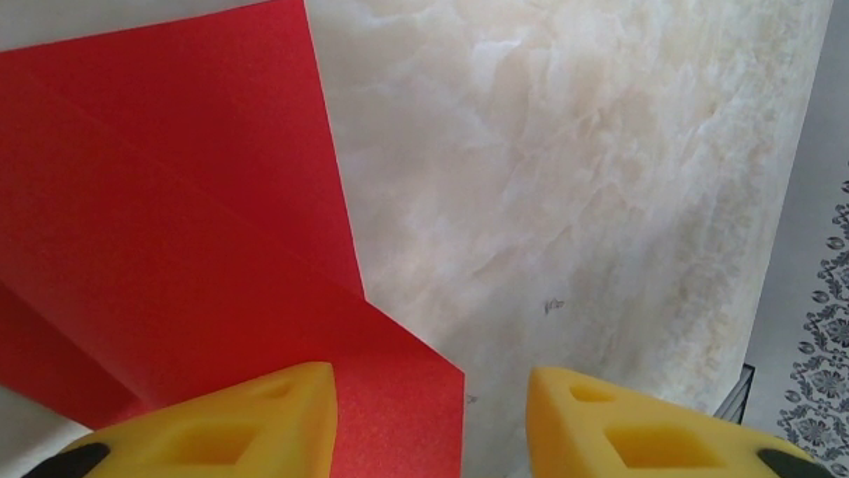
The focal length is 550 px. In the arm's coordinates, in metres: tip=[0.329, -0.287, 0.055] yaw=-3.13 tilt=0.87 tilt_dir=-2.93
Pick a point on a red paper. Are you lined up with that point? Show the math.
Red paper: at (173, 213)
Spot straight below the gripper: (398, 371)
Gap right in the image ~ -0.028 m
Gap up in the image ~ 0.032 m
Image right, in the arm's axes = (cos(yaw), sin(yaw)) = (cos(-3.13), sin(-3.13)) = (-1.000, -0.012)
Image up, in the arm's axes = (-sin(yaw), cos(yaw)) = (0.012, -1.000)
Move = gap right * image right + gap up * image up = -0.028 * (-1.000, -0.012) + 0.032 * (0.012, -1.000) = (0.028, -0.032) m
New position = tip + move = (0.329, -0.287) + (0.028, -0.032) = (0.357, -0.319) m
Length of the move = sqrt(0.028**2 + (-0.032)**2) = 0.043 m
Lined up (within 0.02 m)? 0.043 >= 0.02, so no
